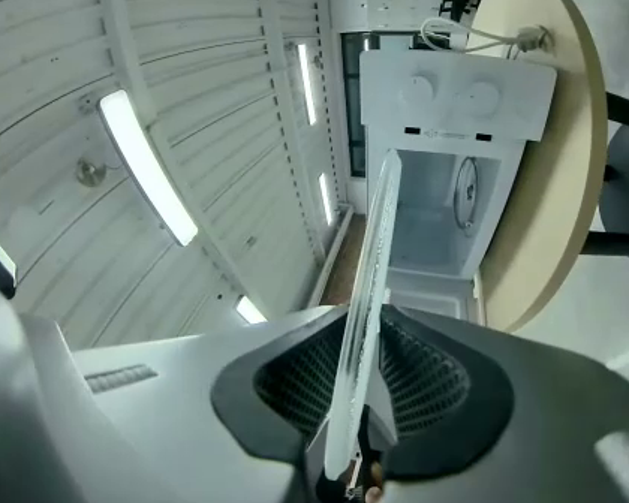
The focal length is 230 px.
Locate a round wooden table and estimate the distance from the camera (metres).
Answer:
[550,147], 0.168 metres

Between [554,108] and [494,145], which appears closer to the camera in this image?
[554,108]

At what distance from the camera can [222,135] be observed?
2.316m

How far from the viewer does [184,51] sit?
4.967ft

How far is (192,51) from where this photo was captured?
157.7cm

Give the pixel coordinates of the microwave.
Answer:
(448, 177)

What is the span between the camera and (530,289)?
23.1cm

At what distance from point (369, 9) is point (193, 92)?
3321 millimetres

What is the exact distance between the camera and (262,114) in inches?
109.32

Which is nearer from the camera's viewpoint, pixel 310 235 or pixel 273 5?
pixel 273 5

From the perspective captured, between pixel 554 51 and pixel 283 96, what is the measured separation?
356.1cm

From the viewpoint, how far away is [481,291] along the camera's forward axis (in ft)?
1.382

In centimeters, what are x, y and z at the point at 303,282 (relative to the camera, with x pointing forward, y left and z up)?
(522.9, 25.5, -68.7)

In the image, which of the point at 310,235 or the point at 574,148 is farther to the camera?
the point at 310,235

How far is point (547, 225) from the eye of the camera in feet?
0.634

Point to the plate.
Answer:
(364, 298)

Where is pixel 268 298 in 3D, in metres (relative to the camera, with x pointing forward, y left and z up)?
(4.023, 0.784, -0.811)

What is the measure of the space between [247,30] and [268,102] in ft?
3.315

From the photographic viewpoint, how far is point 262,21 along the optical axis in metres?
2.062

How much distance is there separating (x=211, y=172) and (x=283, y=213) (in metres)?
1.714
